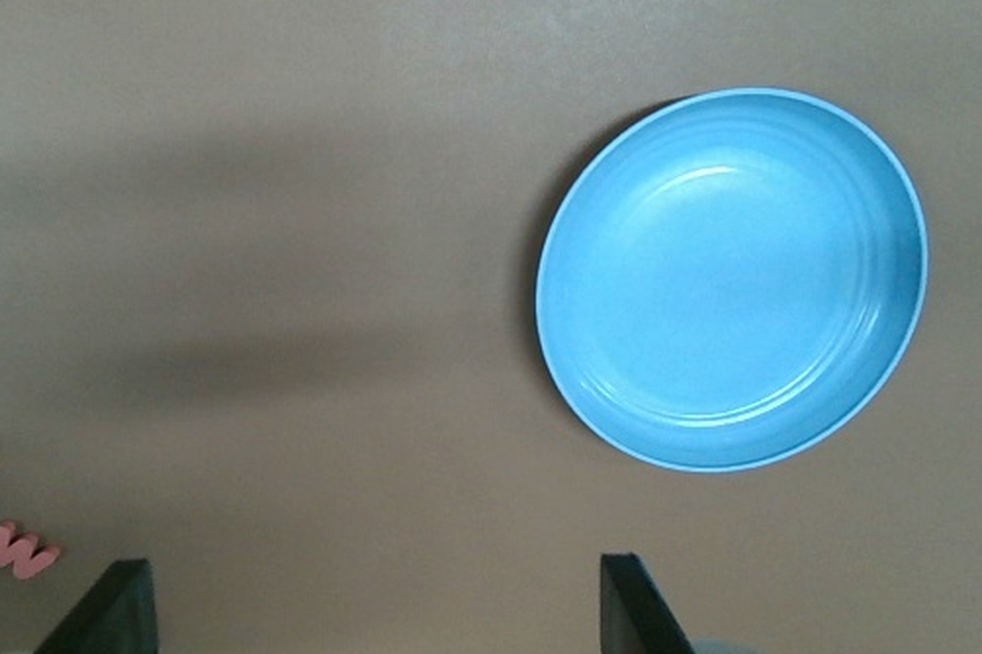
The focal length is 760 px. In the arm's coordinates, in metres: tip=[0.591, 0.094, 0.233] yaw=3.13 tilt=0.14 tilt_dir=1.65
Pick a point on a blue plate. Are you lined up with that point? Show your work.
Blue plate: pixel (736, 279)
Going straight down, the gripper lands at: (396, 290)
Error right in the image ~ 0.177 m
Error up in the image ~ 0.003 m
Image right, in the arm's axes = (cos(yaw), sin(yaw)) = (cos(3.13), sin(3.13)) = (-1.000, 0.012)
Image up, in the arm's axes = (-sin(yaw), cos(yaw)) = (-0.012, -1.000)
Move = error right * image right + error up * image up = 0.177 * (-1.000, 0.012) + 0.003 * (-0.012, -1.000) = (-0.177, -0.001) m
Goal = tip + move = (0.591, 0.094) + (-0.177, -0.001) = (0.414, 0.093) m
Length of the move = sqrt((-0.177)**2 + (-0.001)**2) = 0.177 m
Lined up (within 0.02 m)? 0.177 >= 0.02, so no
